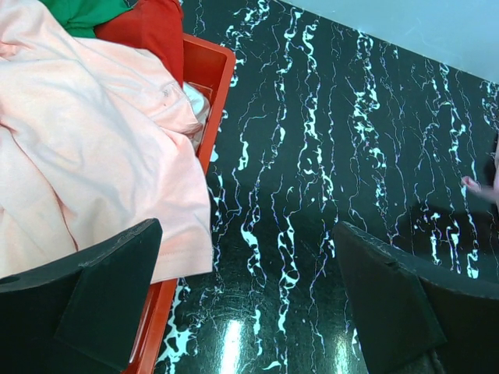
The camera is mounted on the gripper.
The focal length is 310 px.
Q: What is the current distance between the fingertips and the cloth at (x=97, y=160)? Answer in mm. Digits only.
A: 197
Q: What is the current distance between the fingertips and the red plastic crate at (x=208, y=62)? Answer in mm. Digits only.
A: 366
